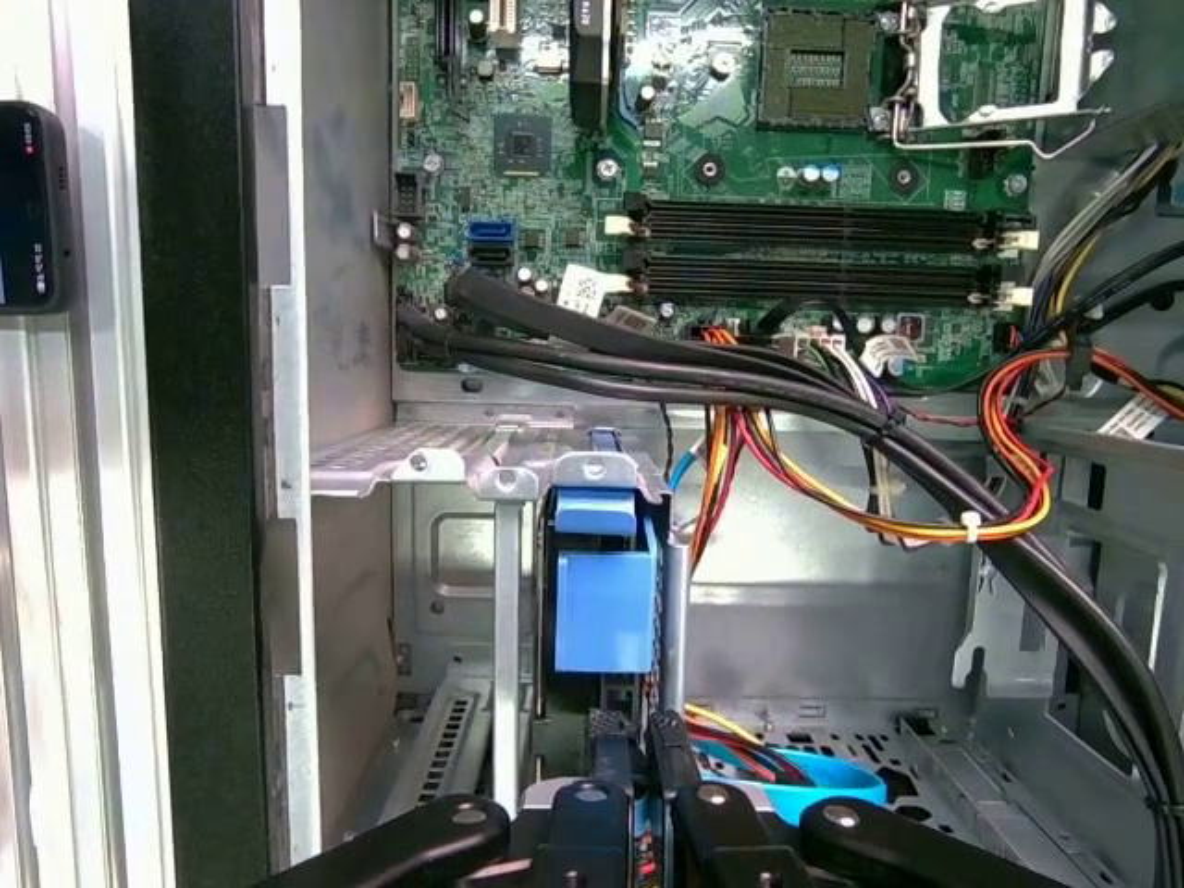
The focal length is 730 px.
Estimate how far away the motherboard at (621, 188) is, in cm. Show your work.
True size ≈ 24.5 cm
Edges: (395, 185), (1027, 195)
Size in the image = √((1027 - 395)² + (195 - 185)²) = 632 px
Distance = focal length × true size / size in the image = 730 × 24.5 / 632 = 28.3 cm
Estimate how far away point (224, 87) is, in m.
0.13
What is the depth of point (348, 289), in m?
0.24
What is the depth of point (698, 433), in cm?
31.0
